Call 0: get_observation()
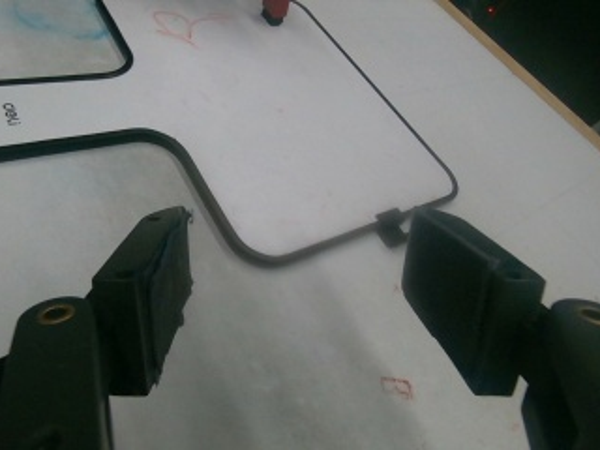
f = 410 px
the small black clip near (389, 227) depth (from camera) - 8.3 inches
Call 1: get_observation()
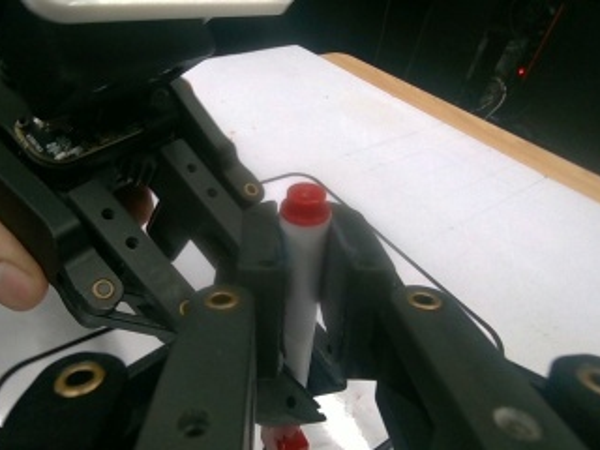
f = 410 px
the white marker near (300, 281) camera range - 3.7 inches
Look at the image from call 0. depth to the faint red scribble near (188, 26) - 9.5 inches
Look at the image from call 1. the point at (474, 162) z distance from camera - 16.2 inches
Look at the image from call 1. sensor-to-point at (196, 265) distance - 10.1 inches
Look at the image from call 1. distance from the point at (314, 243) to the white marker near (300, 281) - 0.4 inches
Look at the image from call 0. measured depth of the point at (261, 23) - 10.9 inches
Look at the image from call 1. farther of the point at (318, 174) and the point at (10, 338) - the point at (318, 174)
